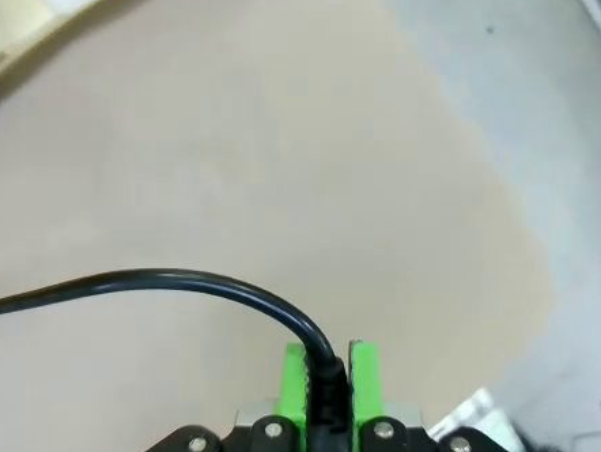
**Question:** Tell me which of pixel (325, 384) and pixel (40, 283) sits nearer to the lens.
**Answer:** pixel (325, 384)

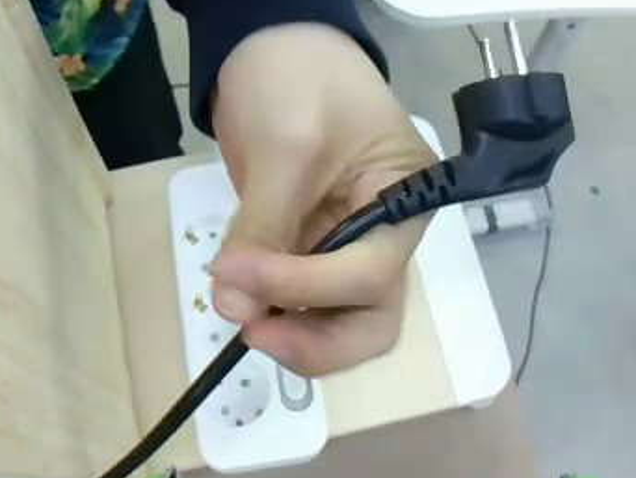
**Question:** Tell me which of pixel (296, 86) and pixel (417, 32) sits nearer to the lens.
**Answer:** pixel (296, 86)

